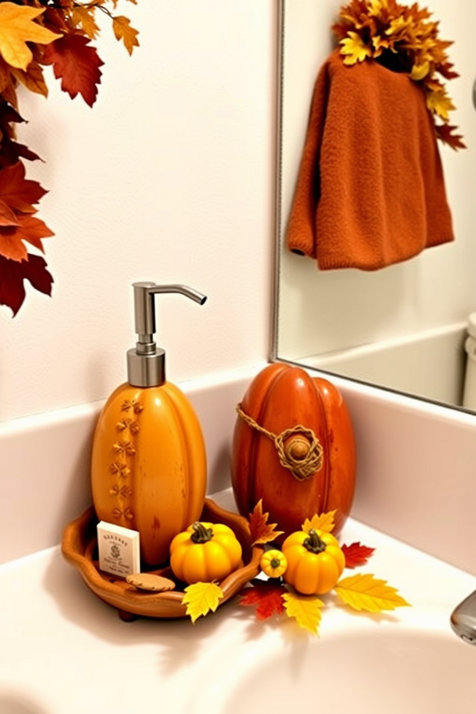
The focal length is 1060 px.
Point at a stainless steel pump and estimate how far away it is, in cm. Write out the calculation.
Pixel: (146, 330)
Edges: (138, 386), (162, 285)
Size in the image = √((162 - 138)² + (386 - 285)²) = 104 px
Actual size ≈ 7.8 cm
Distance = focal length × actual size / size in the image = 1060 × 7.8 / 104 = 79.5 cm
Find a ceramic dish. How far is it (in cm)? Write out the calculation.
Pixel: (147, 600)
Edges: (71, 564), (258, 563)
Size in the image = √((258 - 71)² + (564 - 563)²) = 187 px
Actual size ≈ 13.4 cm
Distance = focal length × actual size / size in the image = 1060 × 13.4 / 187 = 76.0 cm
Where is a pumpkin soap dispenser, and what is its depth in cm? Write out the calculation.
Pixel: (149, 445)
Edges: (149, 284), (149, 565)
Size in the image = 565 - 284 = 281 px
Actual size ≈ 21.0 cm
Distance = focal length × actual size / size in the image = 1060 × 21.0 / 281 = 79.2 cm
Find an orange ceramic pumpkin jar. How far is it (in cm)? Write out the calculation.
Pixel: (292, 449)
Edges: (282, 365), (300, 529)
Size in the image = √((300 - 282)² + (529 - 365)²) = 165 px
Actual size ≈ 13.0 cm
Distance = focal length × actual size / size in the image = 1060 × 13.0 / 165 = 83.5 cm
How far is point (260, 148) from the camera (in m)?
0.940
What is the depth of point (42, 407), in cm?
82.6
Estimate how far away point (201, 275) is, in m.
0.911
